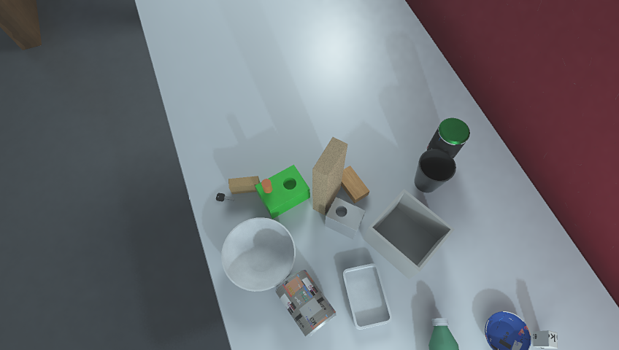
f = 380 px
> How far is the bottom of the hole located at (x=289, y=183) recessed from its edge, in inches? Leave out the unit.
0.7
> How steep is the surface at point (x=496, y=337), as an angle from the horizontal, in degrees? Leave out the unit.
0
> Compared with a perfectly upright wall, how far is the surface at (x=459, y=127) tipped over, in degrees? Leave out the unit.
90
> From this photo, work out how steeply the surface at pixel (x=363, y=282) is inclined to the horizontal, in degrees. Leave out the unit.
0
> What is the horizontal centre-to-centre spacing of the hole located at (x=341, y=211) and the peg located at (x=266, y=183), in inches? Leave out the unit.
6.6
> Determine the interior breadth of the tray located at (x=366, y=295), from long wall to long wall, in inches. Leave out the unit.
2.6
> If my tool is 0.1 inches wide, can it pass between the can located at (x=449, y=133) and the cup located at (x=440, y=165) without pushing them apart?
yes
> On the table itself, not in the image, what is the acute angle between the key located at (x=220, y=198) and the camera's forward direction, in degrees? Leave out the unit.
80
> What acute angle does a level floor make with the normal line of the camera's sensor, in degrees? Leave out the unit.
65
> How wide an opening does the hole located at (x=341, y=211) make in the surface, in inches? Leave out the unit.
1.0
